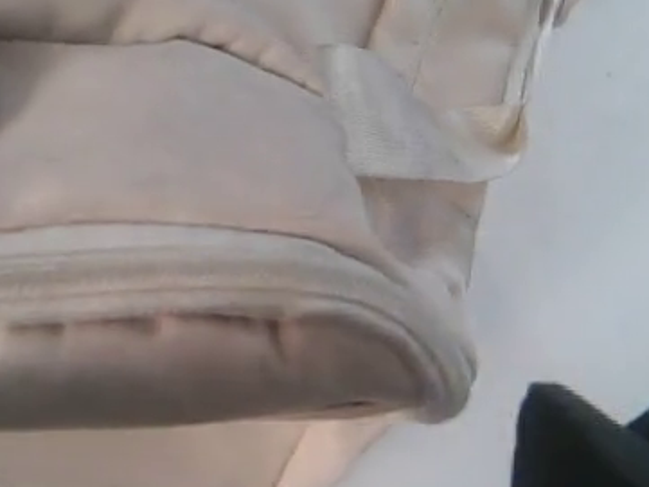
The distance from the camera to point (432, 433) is 0.366 m.
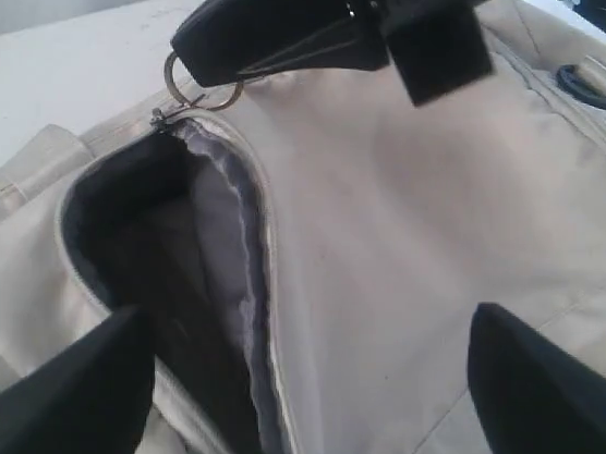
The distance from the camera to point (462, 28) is 0.108 m.
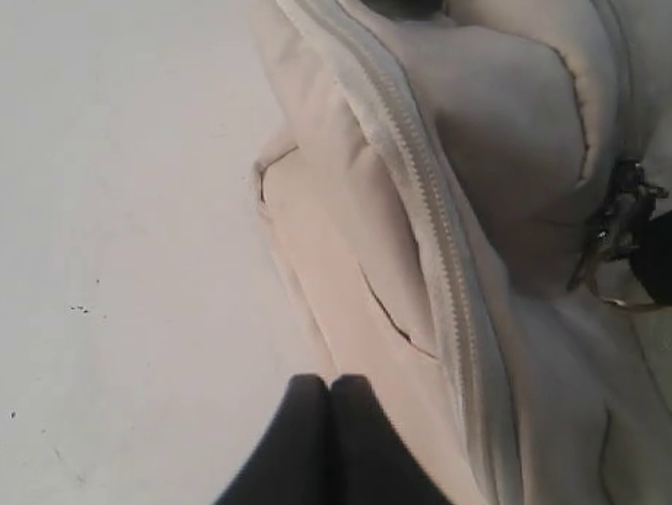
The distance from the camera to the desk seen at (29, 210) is 0.378 m.
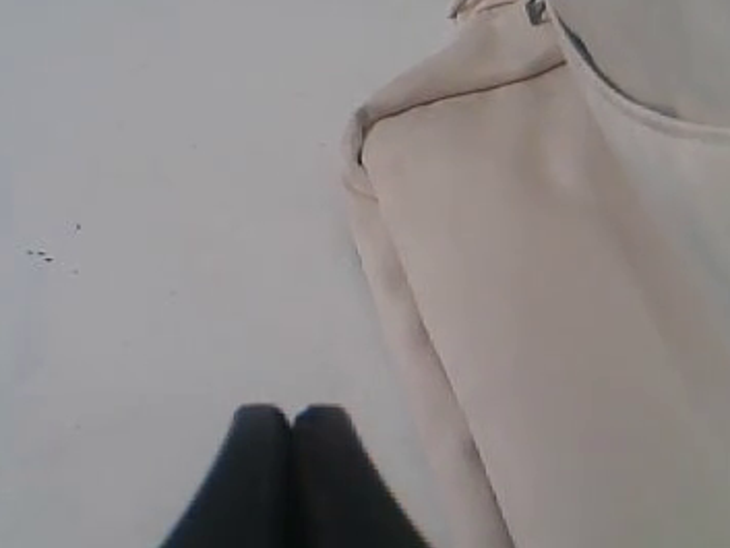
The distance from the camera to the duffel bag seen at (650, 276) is 0.281 m.
